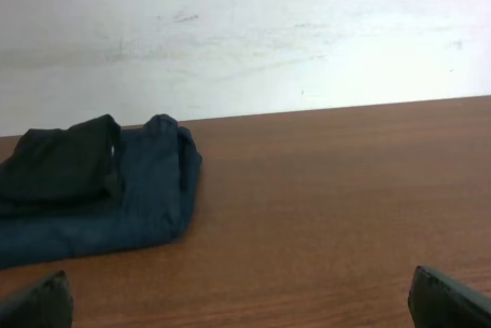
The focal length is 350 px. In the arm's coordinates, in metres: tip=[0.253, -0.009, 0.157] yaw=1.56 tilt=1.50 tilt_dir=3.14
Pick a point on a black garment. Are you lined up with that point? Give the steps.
Black garment: at (56, 177)
Where the gripper would land if lowered vertically: below the image
Error right in the image ≈ -0.207 m
Error up in the image ≈ 0.245 m
Image right, in the arm's axes = (cos(yaw), sin(yaw)) = (cos(1.56), sin(1.56)) = (0.011, 1.000)
Image up, in the arm's axes = (-sin(yaw), cos(yaw)) = (-1.000, 0.011)
Move = error right × image right + error up × image up = -0.207 × (0.011, 1.000) + 0.245 × (-1.000, 0.011) = (-0.247, -0.204) m
New position = tip + move = (0.253, -0.009) + (-0.247, -0.204) = (0.006, -0.213) m
Length of the move = √((-0.247)² + (-0.204)²) = 0.320 m
Lined up (within 0.02 m)? 0.320 ≥ 0.02, so no
